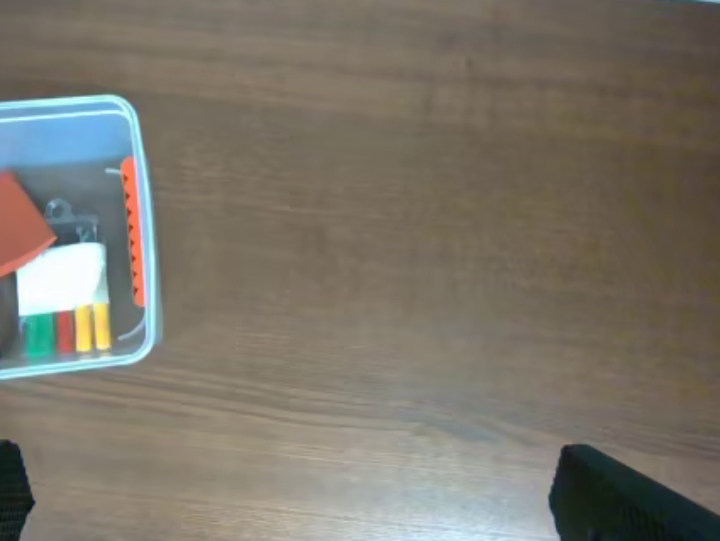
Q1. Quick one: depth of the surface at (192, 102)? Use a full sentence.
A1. The surface at (192, 102) sits 469 mm from the camera.

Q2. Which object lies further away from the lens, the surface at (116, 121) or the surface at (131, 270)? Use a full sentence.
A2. For the surface at (116, 121) versus the surface at (131, 270), the deeper object is the surface at (131, 270).

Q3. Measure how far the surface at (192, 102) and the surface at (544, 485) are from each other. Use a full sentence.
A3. The 3D distance between the surface at (192, 102) and the surface at (544, 485) comes to 443 mm.

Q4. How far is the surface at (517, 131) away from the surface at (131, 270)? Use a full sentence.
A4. The actual distance between the surface at (517, 131) and the surface at (131, 270) is close to 363 mm.

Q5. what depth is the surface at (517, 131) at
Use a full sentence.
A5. The camera sees the surface at (517, 131) at a depth of 518 mm.

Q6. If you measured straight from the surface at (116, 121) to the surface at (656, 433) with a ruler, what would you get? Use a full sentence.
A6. The real-world distance between the surface at (116, 121) and the surface at (656, 433) is approximately 507 mm.

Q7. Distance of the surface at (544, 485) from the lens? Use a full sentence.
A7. From the lens, the surface at (544, 485) is about 480 mm away.

